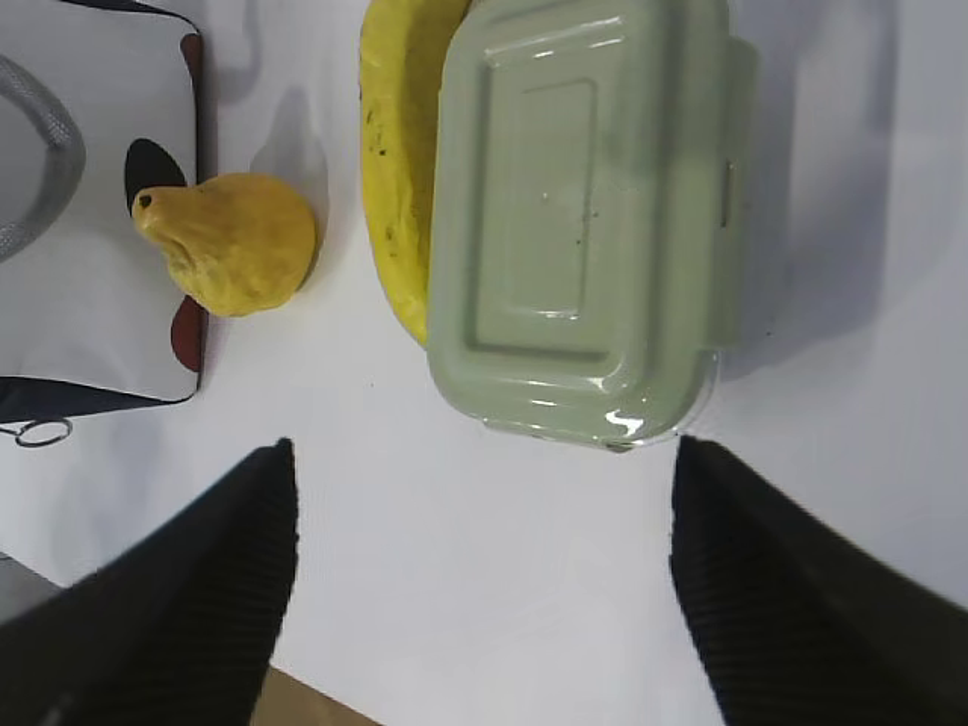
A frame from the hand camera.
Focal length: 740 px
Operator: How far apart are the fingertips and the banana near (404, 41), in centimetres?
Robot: roughly 23.9 centimetres
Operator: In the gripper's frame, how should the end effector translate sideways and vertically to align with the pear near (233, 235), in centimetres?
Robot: 11.0 centimetres left and 2.8 centimetres down
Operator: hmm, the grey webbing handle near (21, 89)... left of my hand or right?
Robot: left
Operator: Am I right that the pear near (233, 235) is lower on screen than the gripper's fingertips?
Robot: no
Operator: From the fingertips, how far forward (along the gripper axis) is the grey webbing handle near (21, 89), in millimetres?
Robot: roughly 246 millimetres
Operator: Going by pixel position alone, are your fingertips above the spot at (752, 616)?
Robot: yes
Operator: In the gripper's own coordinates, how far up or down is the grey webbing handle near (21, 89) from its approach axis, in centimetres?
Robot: 3.6 centimetres up
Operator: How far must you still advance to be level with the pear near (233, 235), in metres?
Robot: roughly 0.239 metres
